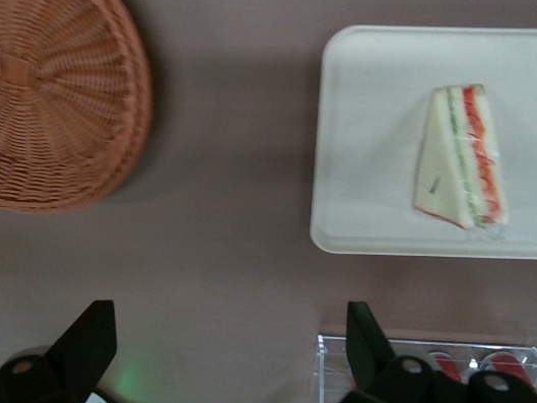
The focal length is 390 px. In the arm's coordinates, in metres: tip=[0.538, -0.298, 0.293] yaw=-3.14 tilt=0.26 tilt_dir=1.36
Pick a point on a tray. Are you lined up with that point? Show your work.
Tray: at (373, 134)
Spot straight below the gripper: (265, 118)
Offset right in the image: about 0.118 m
Offset up in the image: about -0.016 m
Image right, in the arm's axes = (cos(yaw), sin(yaw)) = (cos(-3.14), sin(-3.14)) = (-1.000, -0.002)
Image up, in the arm's axes = (-sin(yaw), cos(yaw)) = (0.002, -1.000)
Move = offset right * image right + offset up * image up = 0.118 * (-1.000, -0.002) + (-0.016) * (0.002, -1.000) = (-0.118, 0.016) m
Target = tip + move = (0.538, -0.298) + (-0.118, 0.016) = (0.420, -0.282) m
Length of the move = sqrt((-0.118)^2 + 0.016^2) = 0.119 m
Lined up (within 0.02 m)? 0.119 >= 0.02, so no
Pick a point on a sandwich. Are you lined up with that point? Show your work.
Sandwich: at (464, 159)
Spot straight below the gripper: (265, 118)
Offset right in the image: about 0.191 m
Offset up in the image: about -0.021 m
Image right, in the arm's axes = (cos(yaw), sin(yaw)) = (cos(-3.14), sin(-3.14)) = (-1.000, -0.002)
Image up, in the arm's axes = (-sin(yaw), cos(yaw)) = (0.002, -1.000)
Move = offset right * image right + offset up * image up = 0.191 * (-1.000, -0.002) + (-0.021) * (0.002, -1.000) = (-0.191, 0.021) m
Target = tip + move = (0.538, -0.298) + (-0.191, 0.021) = (0.347, -0.277) m
Length of the move = sqrt((-0.191)^2 + 0.021^2) = 0.192 m
Lined up (within 0.02 m)? 0.192 >= 0.02, so no
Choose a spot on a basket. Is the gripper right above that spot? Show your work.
Basket: at (27, 73)
Spot straight below the gripper: (265, 118)
Offset right in the image: about -0.245 m
Offset up in the image: about 0.051 m
Image right, in the arm's axes = (cos(yaw), sin(yaw)) = (cos(-3.14), sin(-3.14)) = (-1.000, -0.002)
Image up, in the arm's axes = (-sin(yaw), cos(yaw)) = (0.002, -1.000)
Move = offset right * image right + offset up * image up = -0.245 * (-1.000, -0.002) + 0.051 * (0.002, -1.000) = (0.245, -0.051) m
Target = tip + move = (0.538, -0.298) + (0.245, -0.051) = (0.783, -0.349) m
Length of the move = sqrt(0.245^2 + (-0.051)^2) = 0.250 m
Lined up (within 0.02 m)? 0.250 >= 0.02, so no
